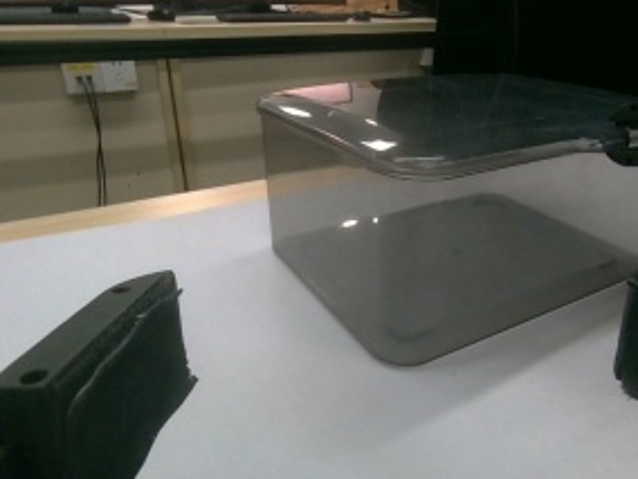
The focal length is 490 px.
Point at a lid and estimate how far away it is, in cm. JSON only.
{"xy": [439, 127], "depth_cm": 23.0}
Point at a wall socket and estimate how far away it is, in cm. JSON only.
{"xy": [111, 75], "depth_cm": 124.0}
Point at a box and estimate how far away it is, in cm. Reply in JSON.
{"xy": [459, 212], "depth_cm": 20.6}
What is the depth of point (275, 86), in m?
1.536
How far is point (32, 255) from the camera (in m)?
0.329
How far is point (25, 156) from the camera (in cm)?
123.6
